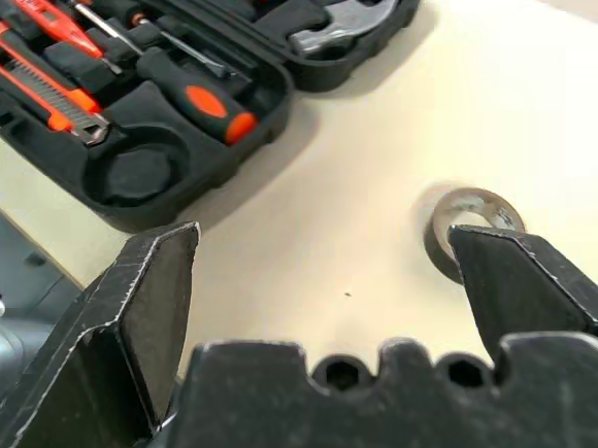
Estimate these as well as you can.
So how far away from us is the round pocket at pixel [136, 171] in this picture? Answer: 0.232 metres
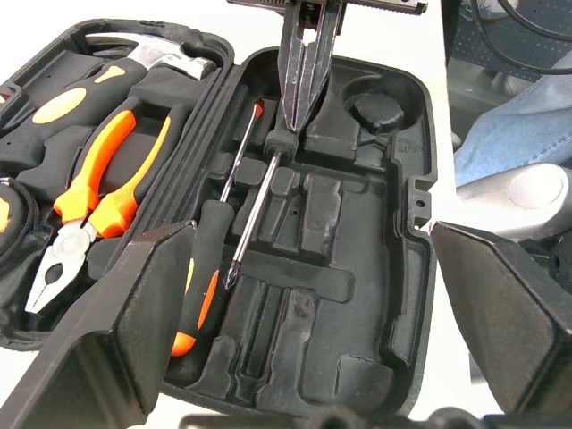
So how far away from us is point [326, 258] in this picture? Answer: 0.192 metres
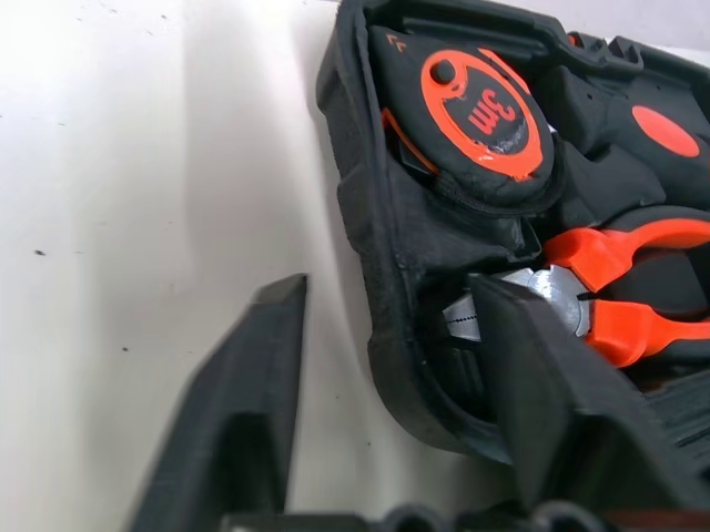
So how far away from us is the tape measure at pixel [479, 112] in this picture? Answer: 0.131 metres
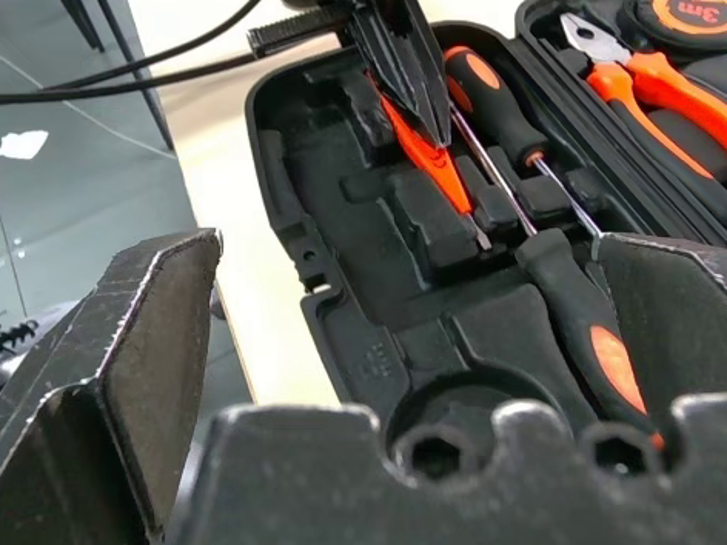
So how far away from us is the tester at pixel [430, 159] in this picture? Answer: 0.269 metres
